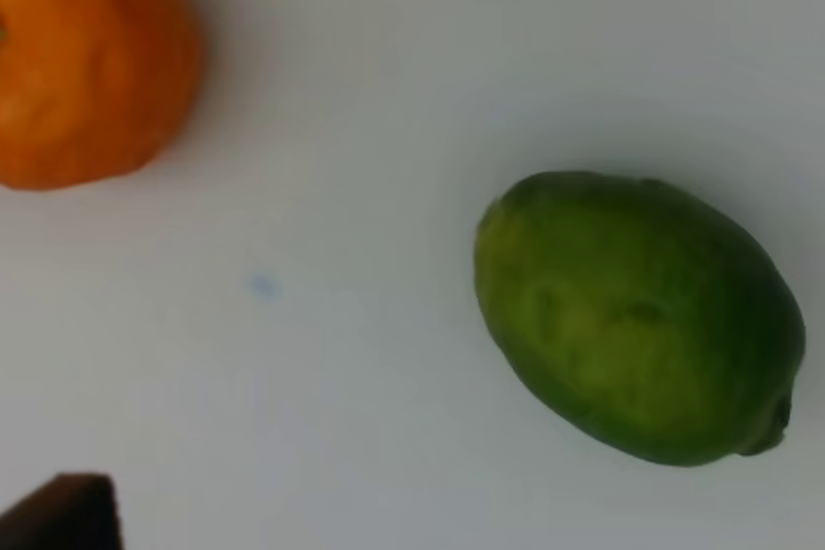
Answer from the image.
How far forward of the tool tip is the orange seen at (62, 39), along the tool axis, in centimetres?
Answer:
Around 14.2 cm forward.
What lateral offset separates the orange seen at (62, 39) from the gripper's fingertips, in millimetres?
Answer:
Just about 100 mm left.
